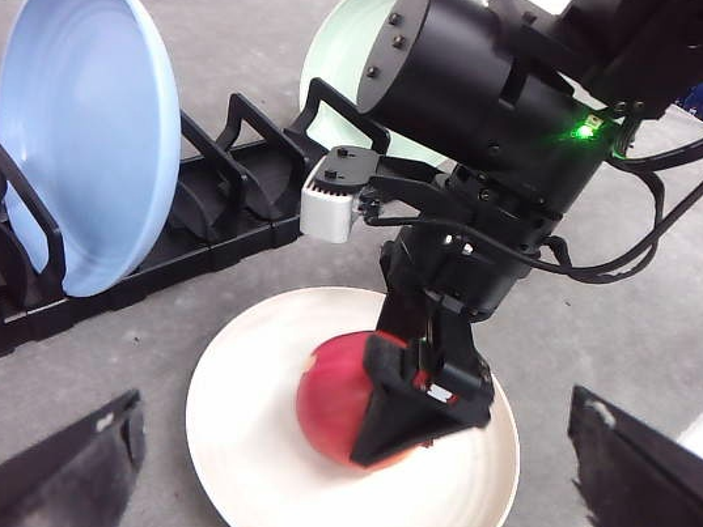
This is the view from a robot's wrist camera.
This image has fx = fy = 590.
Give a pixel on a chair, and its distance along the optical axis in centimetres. No chair in view, so I can't say.
